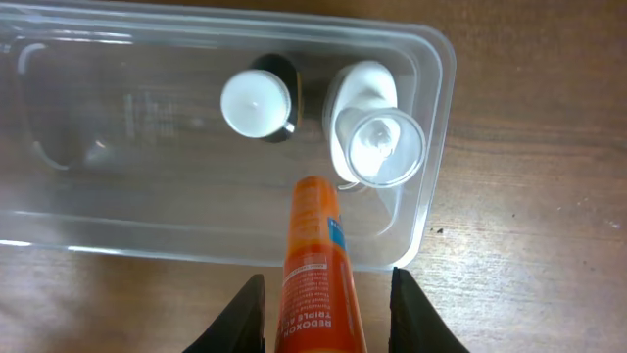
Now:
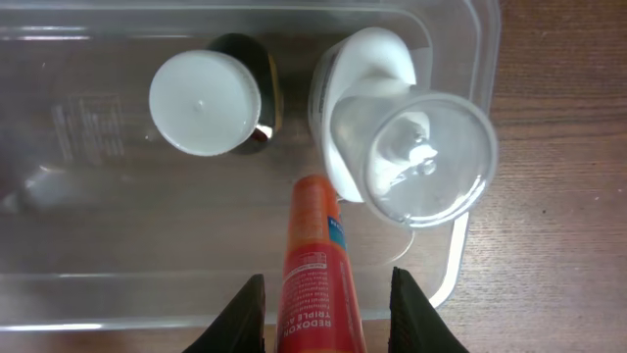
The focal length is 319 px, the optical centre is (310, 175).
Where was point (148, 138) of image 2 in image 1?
[194, 126]
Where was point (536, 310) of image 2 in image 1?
[503, 301]
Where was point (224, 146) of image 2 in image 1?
[265, 132]
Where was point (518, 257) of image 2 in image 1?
[490, 253]
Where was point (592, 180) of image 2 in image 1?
[555, 193]
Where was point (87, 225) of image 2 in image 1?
[138, 191]
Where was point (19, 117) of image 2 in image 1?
[98, 101]
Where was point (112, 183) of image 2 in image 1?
[161, 159]
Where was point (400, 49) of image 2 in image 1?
[386, 76]
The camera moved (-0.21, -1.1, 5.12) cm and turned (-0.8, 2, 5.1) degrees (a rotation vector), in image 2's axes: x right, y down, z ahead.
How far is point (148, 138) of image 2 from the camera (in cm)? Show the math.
Same point in image 1: (194, 126)
Lens distortion: small
With the camera's turn undone = (194, 126) rotated by (0.8, -2, -5.1) degrees = (177, 132)
Shift in x = 177 - 148 = 29 px
Pixels from centre = 177 - 310 = -133 px
Depth = (focal length * move right - pixels from centre * move ahead) / shift = (319 * (-0.21) - (-133) * 5.12) / 29 = (-66.99 - (-680.96)) / 29 = 613.97 / 29 = 21.2 cm
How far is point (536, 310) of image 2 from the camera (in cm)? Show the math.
Same point in image 1: (503, 301)
Lens distortion: small
With the camera's turn undone = (503, 301) rotated by (0.8, -2, -5.1) degrees = (497, 277)
Shift in x = 497 - 536 = -39 px
Pixels from centre = 497 - 310 = 187 px
Depth = (focal length * move right - pixels from centre * move ahead) / shift = (319 * (-0.21) - 187 * 5.12) / (-39) = (-66.99 - 957.44) / (-39) = -1024.43 / (-39) = 26.3 cm
